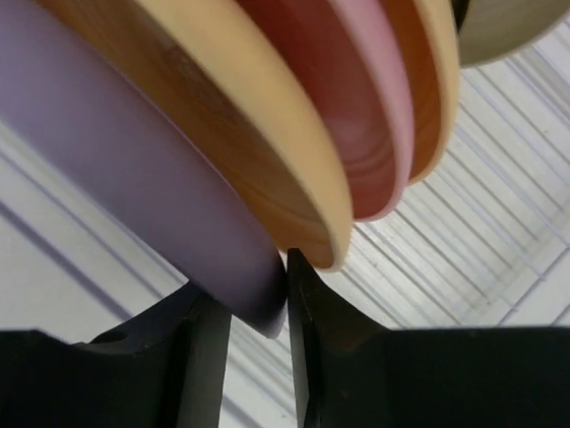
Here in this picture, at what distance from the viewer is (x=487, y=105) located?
299 millimetres

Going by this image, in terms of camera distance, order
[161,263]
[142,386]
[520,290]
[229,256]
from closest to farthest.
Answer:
[142,386] < [229,256] < [161,263] < [520,290]

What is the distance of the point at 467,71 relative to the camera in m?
0.295

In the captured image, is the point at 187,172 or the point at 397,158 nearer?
the point at 187,172

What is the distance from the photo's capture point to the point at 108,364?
0.044m

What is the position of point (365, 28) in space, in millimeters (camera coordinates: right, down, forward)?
(19, -45, 96)

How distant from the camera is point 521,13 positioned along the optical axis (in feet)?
0.588

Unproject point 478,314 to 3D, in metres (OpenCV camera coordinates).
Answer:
(0.147, 0.076, 0.309)

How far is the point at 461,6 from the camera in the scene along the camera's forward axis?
18.3 centimetres

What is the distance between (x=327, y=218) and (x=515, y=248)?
9.97 inches

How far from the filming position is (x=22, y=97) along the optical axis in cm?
7.4

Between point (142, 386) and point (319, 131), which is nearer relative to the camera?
point (142, 386)

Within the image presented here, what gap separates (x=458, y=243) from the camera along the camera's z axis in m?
0.304

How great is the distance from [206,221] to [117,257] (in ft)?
0.698

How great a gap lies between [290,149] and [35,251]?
253 millimetres

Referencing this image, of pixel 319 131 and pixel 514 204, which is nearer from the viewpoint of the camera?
pixel 319 131

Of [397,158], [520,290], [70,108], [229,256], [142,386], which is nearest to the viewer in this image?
[142,386]

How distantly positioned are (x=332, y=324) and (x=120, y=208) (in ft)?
0.166

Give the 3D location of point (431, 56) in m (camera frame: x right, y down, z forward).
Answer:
(0.041, -0.044, 0.112)

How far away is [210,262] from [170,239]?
0.039ft

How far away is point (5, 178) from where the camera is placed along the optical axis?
27.1cm

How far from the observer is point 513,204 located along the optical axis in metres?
0.306

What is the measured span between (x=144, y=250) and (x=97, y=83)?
0.704 ft
